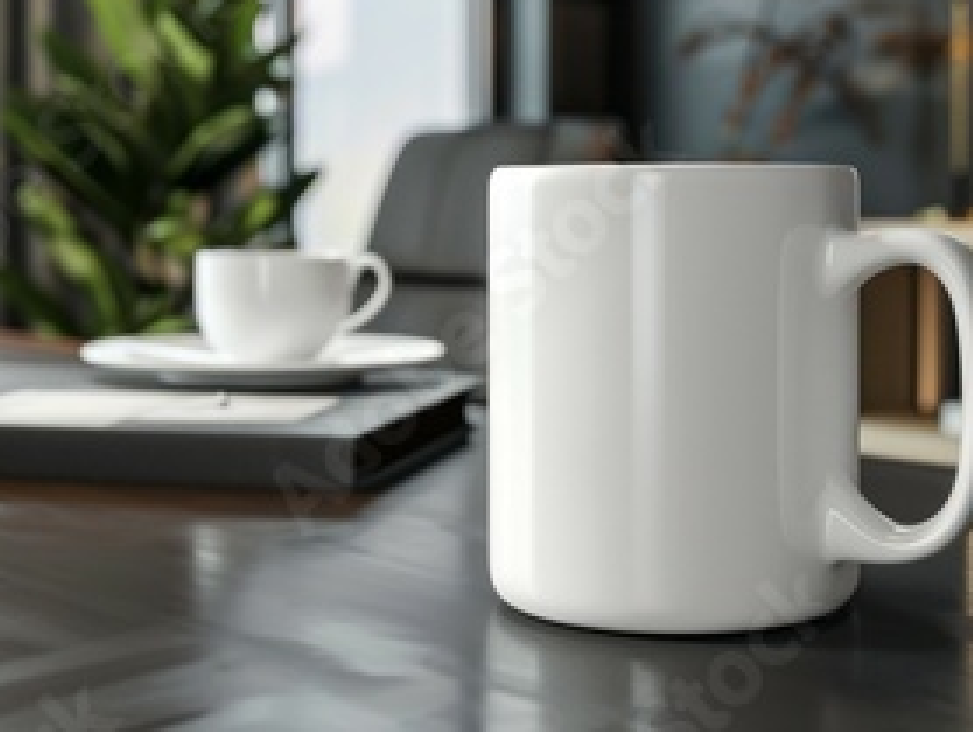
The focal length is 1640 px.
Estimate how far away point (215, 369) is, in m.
0.90
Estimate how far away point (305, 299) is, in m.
0.89
